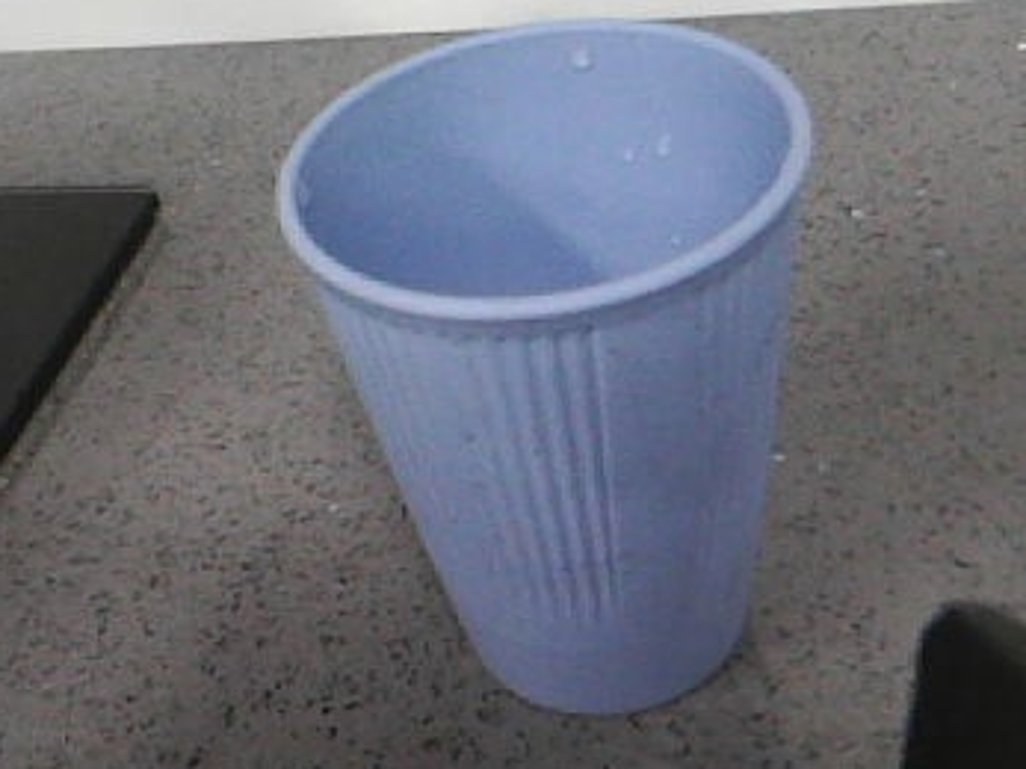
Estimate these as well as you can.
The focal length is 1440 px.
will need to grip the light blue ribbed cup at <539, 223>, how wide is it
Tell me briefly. Edge to edge, the light blue ribbed cup at <539, 223> spans 0.068 metres.
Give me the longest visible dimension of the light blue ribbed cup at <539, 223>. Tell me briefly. Judging from the image, the light blue ribbed cup at <539, 223> is about 0.116 metres long.
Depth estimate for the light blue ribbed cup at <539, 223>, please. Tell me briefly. The camera sees the light blue ribbed cup at <539, 223> at a depth of 0.267 metres.
